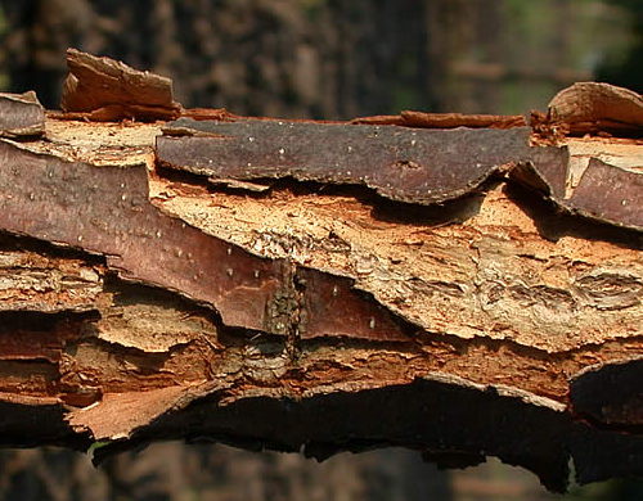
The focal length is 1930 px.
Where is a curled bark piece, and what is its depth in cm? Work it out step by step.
Position in the image: (116, 90)
Opposite edges: (67, 79), (180, 107)
Span in pixels = √((180 − 67)² + (107 − 79)²) = 116 px
Actual span ≈ 2.2 cm
Distance = focal length × actual span / span in pixels = 1930 × 2.2 / 116 = 36.6 cm
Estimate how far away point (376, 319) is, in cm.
33.3
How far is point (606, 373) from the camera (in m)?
0.331
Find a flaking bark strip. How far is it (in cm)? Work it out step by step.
Position in the image: (344, 154)
Opposite edges: (158, 147), (524, 157)
Span in pixels = √((524 − 158)² + (157 − 147)²) = 366 px
Actual span ≈ 6.4 cm
Distance = focal length × actual span / span in pixels = 1930 × 6.4 / 366 = 33.7 cm
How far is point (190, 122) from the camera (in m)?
0.350
